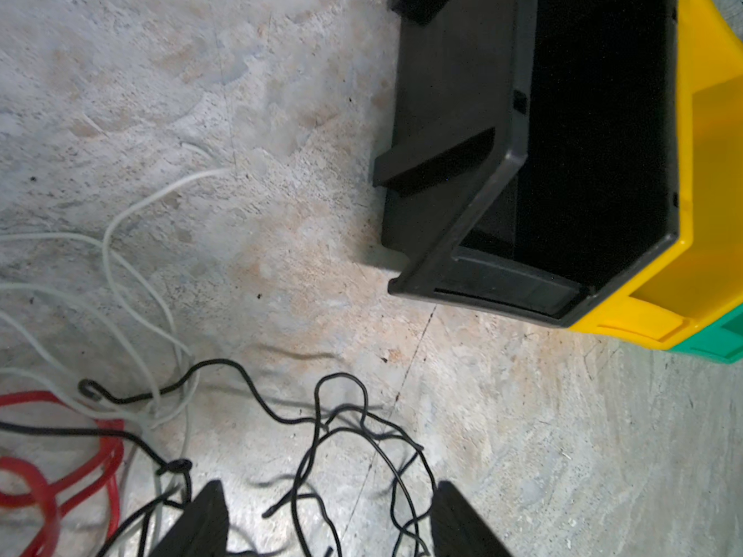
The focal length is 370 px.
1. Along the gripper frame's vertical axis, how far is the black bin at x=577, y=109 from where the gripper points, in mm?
Up: 76 mm.
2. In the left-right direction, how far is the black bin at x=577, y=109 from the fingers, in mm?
Right: 143 mm.
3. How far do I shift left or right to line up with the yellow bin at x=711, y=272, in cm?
Right: 25.0 cm.
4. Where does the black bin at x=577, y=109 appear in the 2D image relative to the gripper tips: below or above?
Above.
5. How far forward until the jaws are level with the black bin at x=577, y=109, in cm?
Around 16.5 cm.
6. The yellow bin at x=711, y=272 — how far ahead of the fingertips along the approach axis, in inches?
Around 6.0 in.
